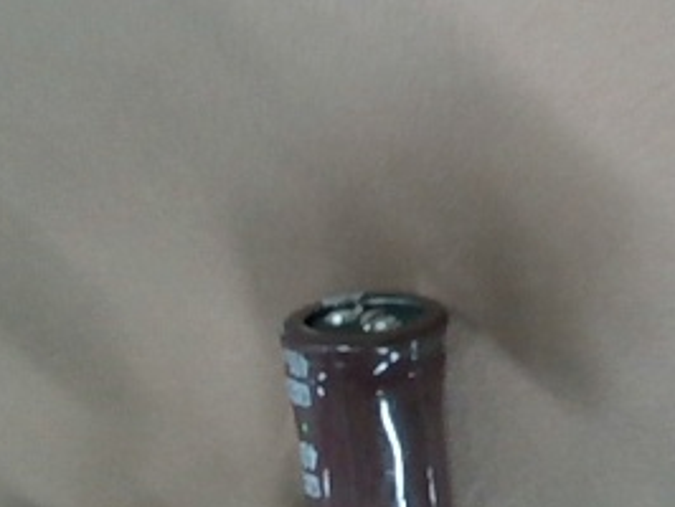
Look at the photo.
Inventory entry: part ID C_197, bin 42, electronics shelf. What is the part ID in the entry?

The part ID is C_197.

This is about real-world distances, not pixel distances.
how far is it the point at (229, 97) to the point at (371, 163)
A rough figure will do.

About 3 cm, straight-line.

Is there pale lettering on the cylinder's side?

Yes, there is.

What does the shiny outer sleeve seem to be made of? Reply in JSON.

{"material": "plastic"}

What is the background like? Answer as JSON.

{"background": "plain beige-brown surface with soft shadows"}

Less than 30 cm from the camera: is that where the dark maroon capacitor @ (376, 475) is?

yes

